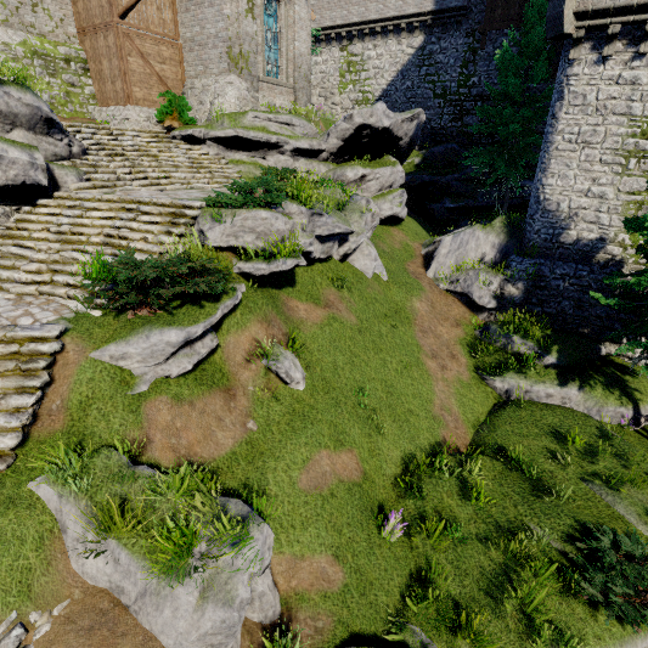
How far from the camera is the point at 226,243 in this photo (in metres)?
10.1

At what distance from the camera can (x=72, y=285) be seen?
9266 millimetres

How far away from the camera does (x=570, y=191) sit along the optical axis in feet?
46.8

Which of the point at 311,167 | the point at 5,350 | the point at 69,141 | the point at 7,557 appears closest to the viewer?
the point at 7,557

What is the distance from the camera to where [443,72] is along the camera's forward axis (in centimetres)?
2704

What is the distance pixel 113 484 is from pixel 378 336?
866 centimetres

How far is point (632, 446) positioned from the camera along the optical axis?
1094 cm

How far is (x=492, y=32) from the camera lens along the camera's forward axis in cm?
2466

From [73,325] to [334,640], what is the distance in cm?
749

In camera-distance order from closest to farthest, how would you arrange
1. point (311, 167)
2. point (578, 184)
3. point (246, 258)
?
point (246, 258) → point (578, 184) → point (311, 167)

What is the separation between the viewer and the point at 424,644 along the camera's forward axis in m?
7.07

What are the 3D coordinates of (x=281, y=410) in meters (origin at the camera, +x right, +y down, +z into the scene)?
(-0.97, 2.03, 9.21)

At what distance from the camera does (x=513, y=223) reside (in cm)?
1645

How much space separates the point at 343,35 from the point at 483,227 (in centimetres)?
2296

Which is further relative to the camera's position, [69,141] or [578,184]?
[578,184]

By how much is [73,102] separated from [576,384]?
23.5m

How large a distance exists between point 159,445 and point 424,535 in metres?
6.20

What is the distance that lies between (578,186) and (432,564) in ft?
45.5

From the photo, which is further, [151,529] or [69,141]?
[69,141]

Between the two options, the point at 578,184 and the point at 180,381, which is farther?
the point at 578,184

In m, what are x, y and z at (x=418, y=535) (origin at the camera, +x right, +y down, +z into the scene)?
(2.22, 4.91, 8.93)

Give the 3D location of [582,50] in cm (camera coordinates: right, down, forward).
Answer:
(886, -934, 1283)

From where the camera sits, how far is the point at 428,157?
2771cm
